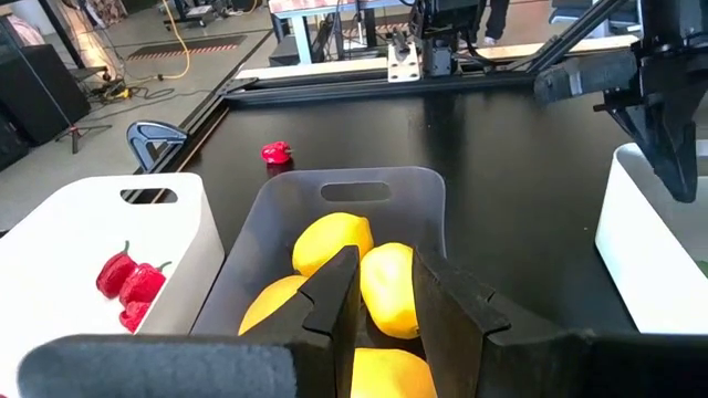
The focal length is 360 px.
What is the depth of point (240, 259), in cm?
23.8
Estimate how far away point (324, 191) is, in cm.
29.8
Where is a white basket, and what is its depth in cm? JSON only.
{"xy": [58, 247], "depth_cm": 30.7}
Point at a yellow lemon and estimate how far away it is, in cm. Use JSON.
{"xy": [387, 261], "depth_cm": 24.6}
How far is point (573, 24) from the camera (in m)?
0.503
